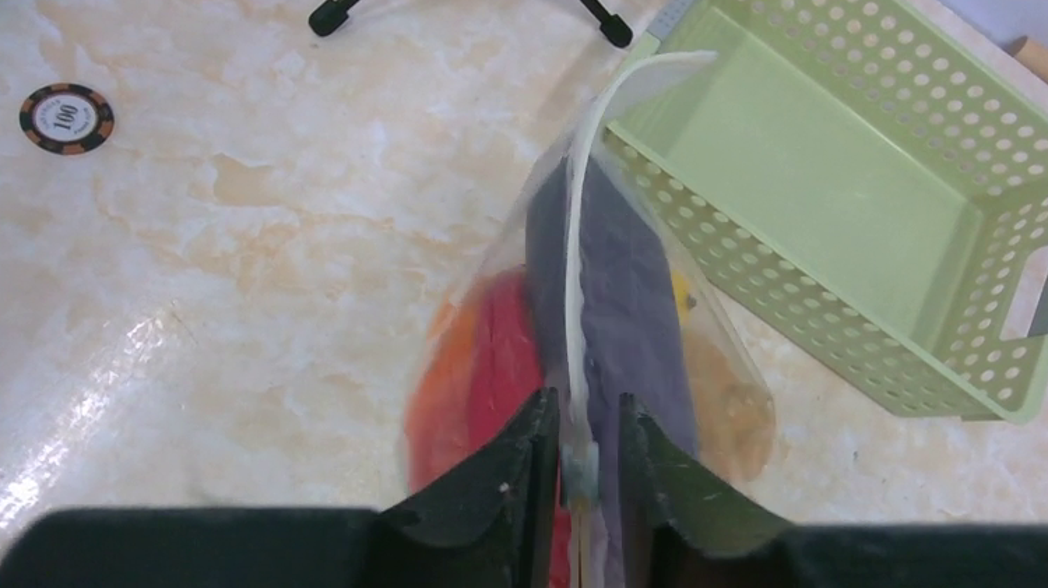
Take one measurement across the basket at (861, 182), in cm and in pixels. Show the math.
Actual span ≈ 21.8 cm
Opposite edges: (763, 319), (971, 57)
Span in the image = √((971 - 763)² + (319 - 57)²) = 335 px
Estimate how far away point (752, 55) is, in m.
0.442
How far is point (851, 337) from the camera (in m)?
0.350
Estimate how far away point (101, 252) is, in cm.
30.3
